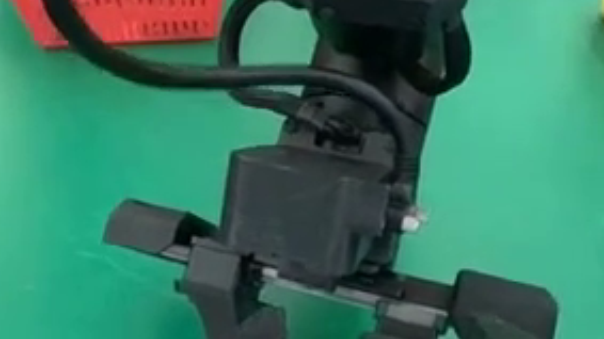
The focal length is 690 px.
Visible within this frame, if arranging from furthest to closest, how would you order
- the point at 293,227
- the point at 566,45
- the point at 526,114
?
the point at 566,45 → the point at 526,114 → the point at 293,227

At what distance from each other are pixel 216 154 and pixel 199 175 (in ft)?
0.070

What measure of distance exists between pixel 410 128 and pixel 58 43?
0.339 meters

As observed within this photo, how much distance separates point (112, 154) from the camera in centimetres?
43.0

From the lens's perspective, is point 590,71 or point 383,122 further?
point 590,71

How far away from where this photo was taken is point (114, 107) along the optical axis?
0.464m

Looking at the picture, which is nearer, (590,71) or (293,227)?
(293,227)

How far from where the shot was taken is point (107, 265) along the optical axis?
1.196ft

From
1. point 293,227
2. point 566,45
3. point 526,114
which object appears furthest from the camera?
point 566,45

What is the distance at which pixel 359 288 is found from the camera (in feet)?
0.876

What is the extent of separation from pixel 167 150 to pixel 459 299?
9.25 inches

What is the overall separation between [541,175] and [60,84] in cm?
32.4

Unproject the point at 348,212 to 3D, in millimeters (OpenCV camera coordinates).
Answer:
(16, 15, 237)

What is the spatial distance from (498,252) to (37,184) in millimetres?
269

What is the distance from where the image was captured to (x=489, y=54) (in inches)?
20.37

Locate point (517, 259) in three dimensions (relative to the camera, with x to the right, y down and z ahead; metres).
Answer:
(0.117, 0.049, 0.369)

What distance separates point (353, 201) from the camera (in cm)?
23.7

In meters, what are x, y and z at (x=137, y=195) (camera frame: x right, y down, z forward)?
(-0.095, 0.015, 0.403)

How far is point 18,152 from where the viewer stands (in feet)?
1.413

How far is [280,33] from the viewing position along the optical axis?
0.531 meters

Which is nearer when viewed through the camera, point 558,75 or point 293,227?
point 293,227

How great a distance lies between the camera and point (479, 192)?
0.407m

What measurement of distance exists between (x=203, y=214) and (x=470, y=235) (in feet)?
0.494
